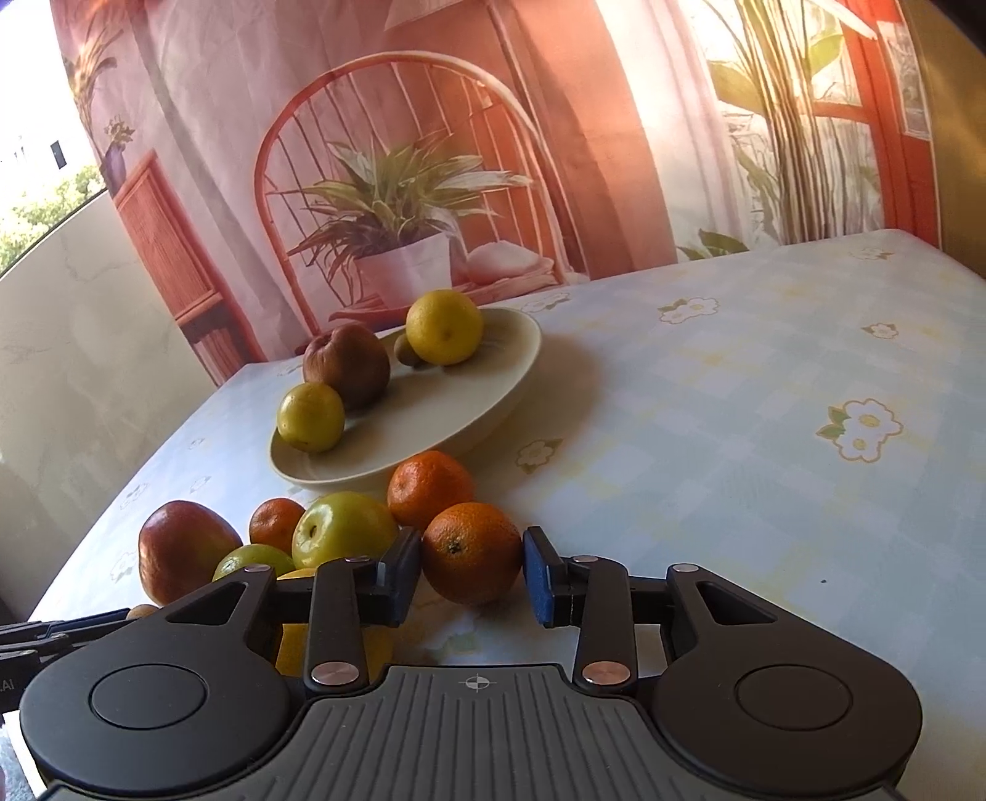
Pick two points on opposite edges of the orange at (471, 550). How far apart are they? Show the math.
Actual span ≈ 3.1 cm
Edges: (471, 502), (471, 604)
Span in pixels = 604 - 502 = 102 px
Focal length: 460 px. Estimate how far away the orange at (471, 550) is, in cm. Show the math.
Depth = focal length * actual span / span in pixels = 460 * 3.1 / 102 = 14.0 cm
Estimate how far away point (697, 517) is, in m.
0.16
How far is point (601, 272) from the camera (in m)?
0.50
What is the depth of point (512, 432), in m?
0.25
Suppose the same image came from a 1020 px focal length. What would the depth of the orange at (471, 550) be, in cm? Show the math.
Depth = focal length * actual span / span in pixels = 1020 * 3.1 / 102 = 31.0 cm
